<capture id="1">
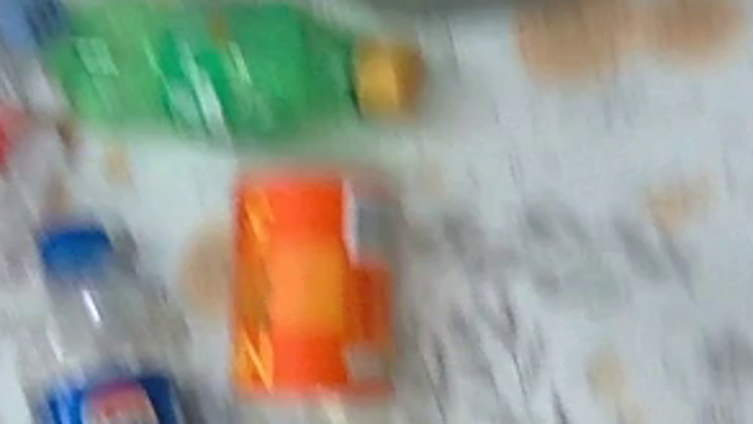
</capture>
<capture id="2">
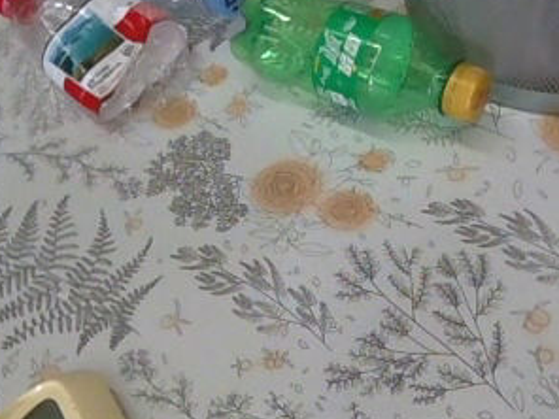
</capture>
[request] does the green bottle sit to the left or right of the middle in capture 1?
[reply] left
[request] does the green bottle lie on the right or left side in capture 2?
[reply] right
